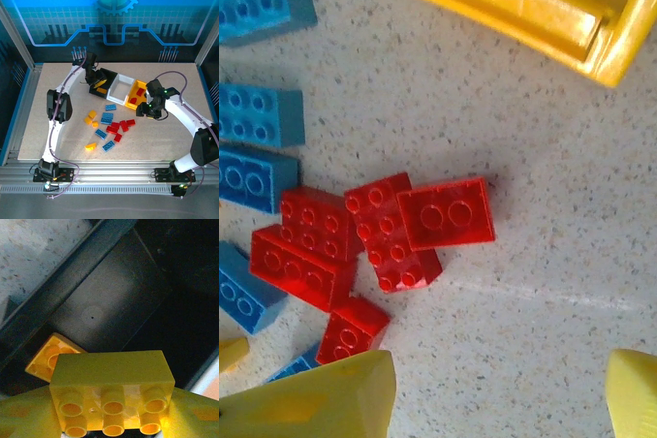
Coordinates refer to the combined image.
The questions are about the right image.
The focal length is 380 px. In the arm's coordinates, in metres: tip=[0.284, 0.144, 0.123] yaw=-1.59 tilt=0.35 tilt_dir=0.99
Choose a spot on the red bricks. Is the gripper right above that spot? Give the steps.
Red bricks: at (376, 243)
Where the gripper would land: (562, 236)
Gap right in the image ≈ -0.100 m
Gap up in the image ≈ -0.006 m
Image right, in the arm's axes = (cos(yaw), sin(yaw)) = (cos(-1.59), sin(-1.59)) = (-0.019, -1.000)
Image up, in the arm's axes = (-sin(yaw), cos(yaw)) = (1.000, -0.019)
Move = gap right * image right + gap up * image up = -0.100 * (-0.019, -1.000) + (-0.006) * (1.000, -0.019) = (-0.004, 0.100) m
Goal = tip + move = (0.284, 0.144) + (-0.004, 0.100) = (0.280, 0.244) m
Length of the move = sqrt((-0.004)^2 + 0.100^2) = 0.100 m
Lined up (within 0.02 m)? 0.100 >= 0.02, so no
